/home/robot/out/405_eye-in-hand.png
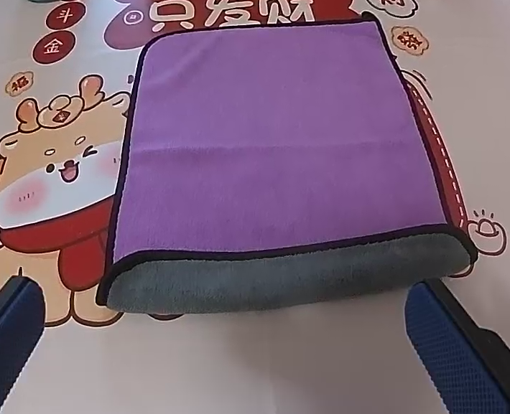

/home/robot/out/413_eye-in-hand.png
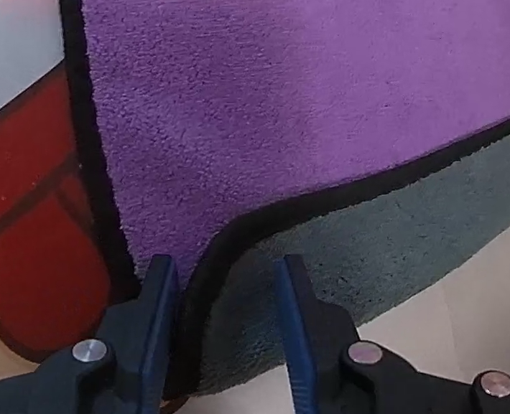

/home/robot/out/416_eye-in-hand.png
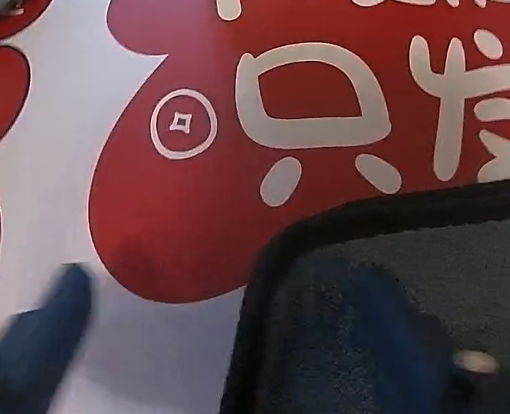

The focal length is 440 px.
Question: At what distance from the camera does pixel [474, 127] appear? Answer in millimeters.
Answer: 158 millimetres

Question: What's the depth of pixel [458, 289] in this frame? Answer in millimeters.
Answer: 129 millimetres

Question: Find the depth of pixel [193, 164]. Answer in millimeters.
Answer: 154 millimetres

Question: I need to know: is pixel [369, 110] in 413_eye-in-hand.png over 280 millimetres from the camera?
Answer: no

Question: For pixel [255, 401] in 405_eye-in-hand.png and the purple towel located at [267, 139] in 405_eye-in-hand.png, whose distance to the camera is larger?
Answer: the purple towel located at [267, 139] in 405_eye-in-hand.png

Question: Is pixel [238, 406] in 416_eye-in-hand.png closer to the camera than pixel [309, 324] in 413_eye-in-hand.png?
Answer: no

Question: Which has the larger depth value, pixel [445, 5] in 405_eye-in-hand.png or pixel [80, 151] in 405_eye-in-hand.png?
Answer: pixel [445, 5] in 405_eye-in-hand.png

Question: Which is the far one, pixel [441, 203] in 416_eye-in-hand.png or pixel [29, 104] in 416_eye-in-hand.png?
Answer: pixel [29, 104] in 416_eye-in-hand.png

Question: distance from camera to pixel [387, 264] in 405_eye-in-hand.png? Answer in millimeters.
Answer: 330 millimetres

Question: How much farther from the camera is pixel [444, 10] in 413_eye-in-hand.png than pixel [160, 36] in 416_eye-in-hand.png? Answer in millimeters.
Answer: 27 millimetres

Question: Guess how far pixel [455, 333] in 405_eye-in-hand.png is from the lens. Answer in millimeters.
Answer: 91 millimetres

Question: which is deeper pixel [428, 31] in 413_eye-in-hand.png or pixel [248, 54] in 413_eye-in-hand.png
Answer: pixel [428, 31] in 413_eye-in-hand.png

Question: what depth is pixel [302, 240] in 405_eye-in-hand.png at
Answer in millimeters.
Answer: 354 millimetres

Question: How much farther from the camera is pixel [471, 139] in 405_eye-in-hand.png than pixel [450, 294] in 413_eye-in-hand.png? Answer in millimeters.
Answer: 238 millimetres

